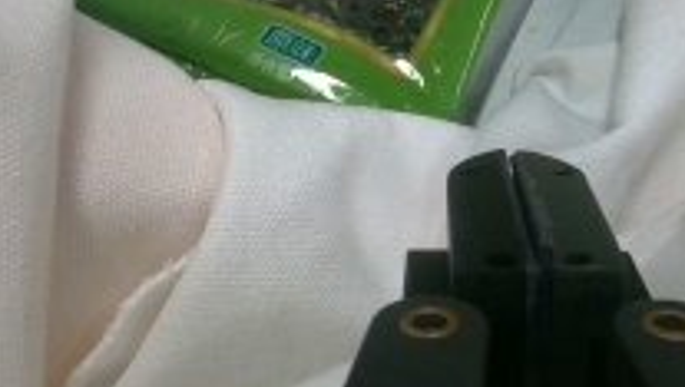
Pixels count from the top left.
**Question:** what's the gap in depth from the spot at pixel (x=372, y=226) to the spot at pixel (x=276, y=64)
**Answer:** 3.1 cm.

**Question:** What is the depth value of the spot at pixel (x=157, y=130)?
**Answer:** 12.1 cm.

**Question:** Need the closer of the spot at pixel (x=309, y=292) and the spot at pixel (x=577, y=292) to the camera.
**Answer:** The spot at pixel (x=577, y=292).

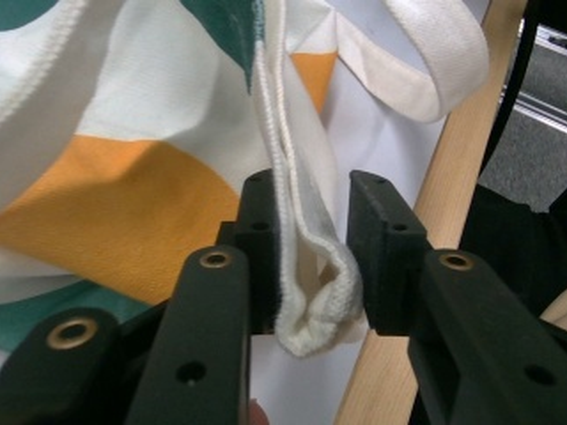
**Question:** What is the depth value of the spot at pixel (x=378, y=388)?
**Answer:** 15.3 cm.

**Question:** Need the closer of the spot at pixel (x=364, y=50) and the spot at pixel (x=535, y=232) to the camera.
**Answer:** The spot at pixel (x=364, y=50).

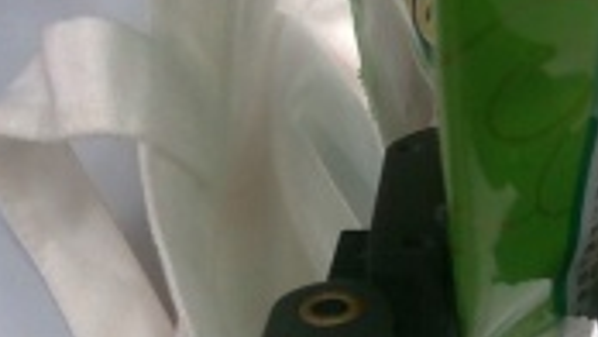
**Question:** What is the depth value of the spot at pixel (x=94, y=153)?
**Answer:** 26.3 cm.

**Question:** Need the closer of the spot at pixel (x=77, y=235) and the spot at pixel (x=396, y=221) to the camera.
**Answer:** The spot at pixel (x=396, y=221).

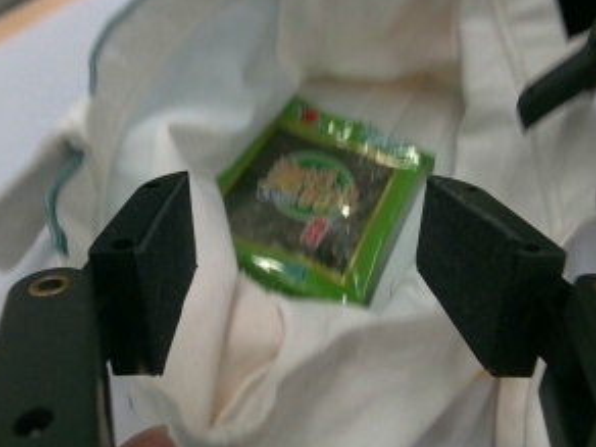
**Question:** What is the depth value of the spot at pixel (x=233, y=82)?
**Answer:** 24.2 cm.

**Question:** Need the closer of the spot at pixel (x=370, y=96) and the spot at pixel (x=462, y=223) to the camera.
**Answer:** The spot at pixel (x=462, y=223).

